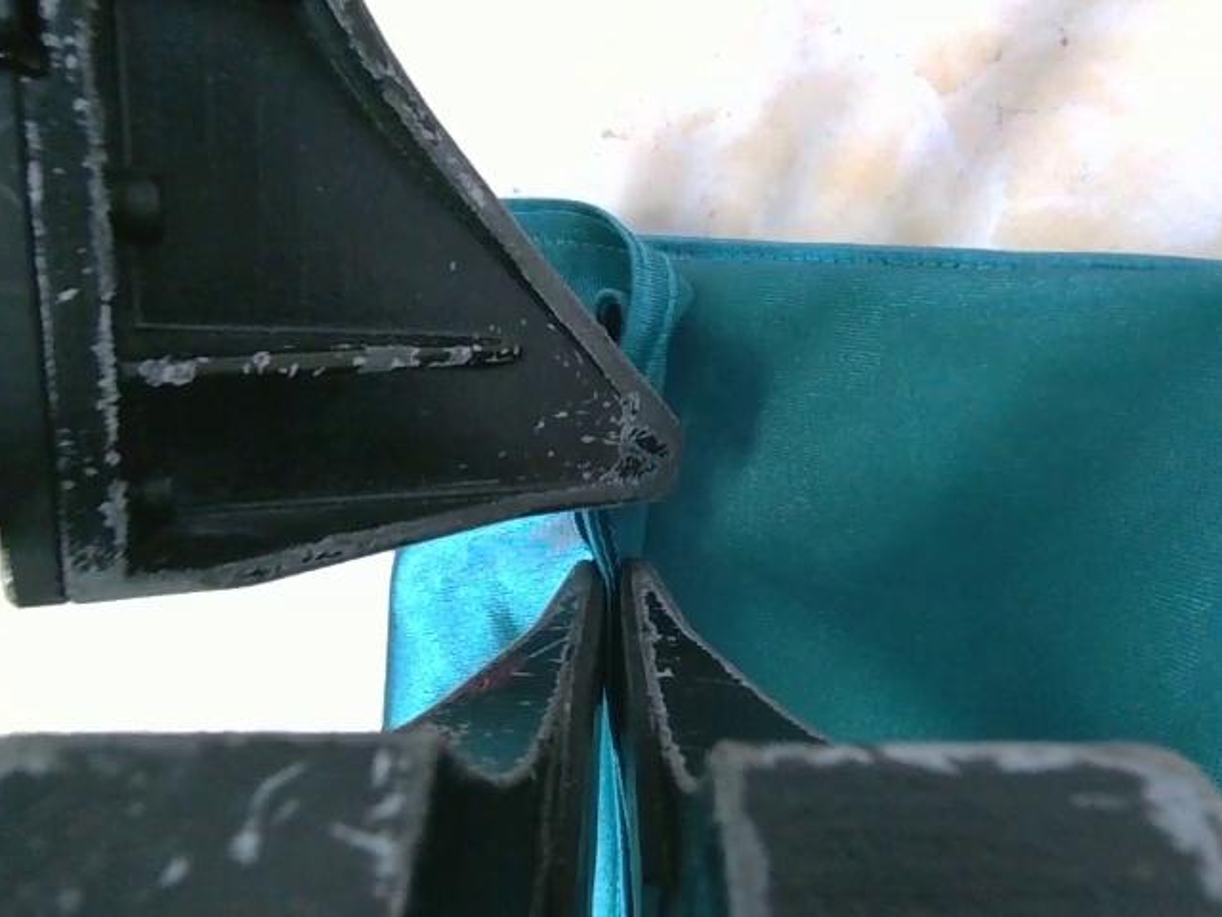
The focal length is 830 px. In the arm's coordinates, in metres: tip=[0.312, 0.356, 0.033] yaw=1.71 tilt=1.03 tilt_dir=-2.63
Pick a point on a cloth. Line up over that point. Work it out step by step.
Cloth: pixel (1037, 507)
Where the gripper would land: (614, 578)
Error right in the image ~ 0.068 m
Error up in the image ~ 0.013 m
Image right, in the arm's axes = (cos(yaw), sin(yaw)) = (cos(1.71), sin(1.71)) = (-0.139, 0.990)
Image up, in the arm's axes = (-sin(yaw), cos(yaw)) = (-0.990, -0.139)
Move = error right * image right + error up * image up = 0.068 * (-0.139, 0.990) + 0.013 * (-0.990, -0.139) = (-0.022, 0.066) m
Goal = tip + move = (0.312, 0.356) + (-0.022, 0.066) = (0.290, 0.422) m
Length of the move = sqrt((-0.022)**2 + 0.066**2) = 0.070 m
Lined up before moving (within 0.02 m)? 0.070 >= 0.02, so no
